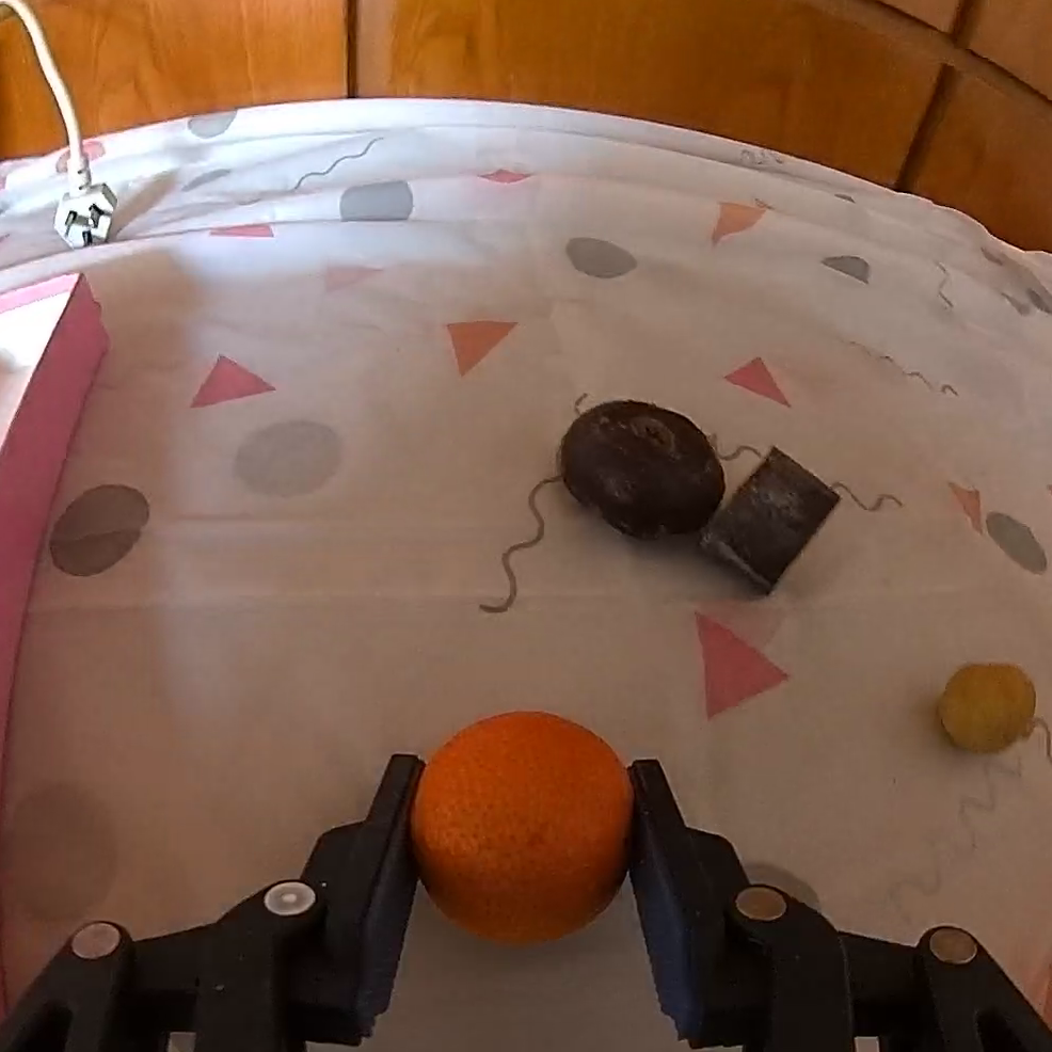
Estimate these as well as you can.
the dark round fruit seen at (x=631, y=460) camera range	16 cm
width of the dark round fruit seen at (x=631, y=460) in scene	4 cm
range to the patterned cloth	15 cm
